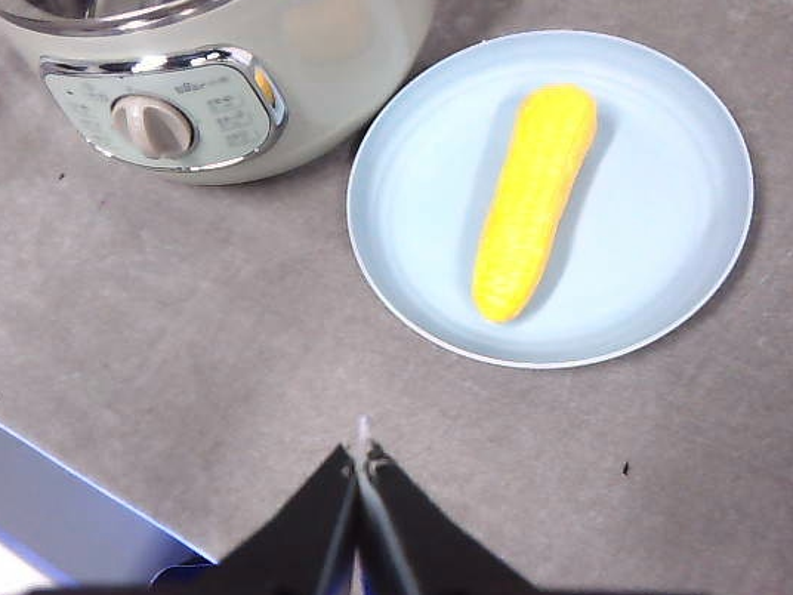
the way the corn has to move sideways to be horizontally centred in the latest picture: left.
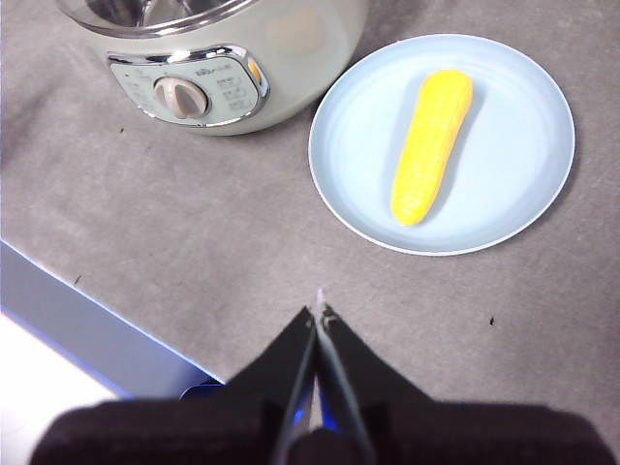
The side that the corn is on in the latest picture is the right.
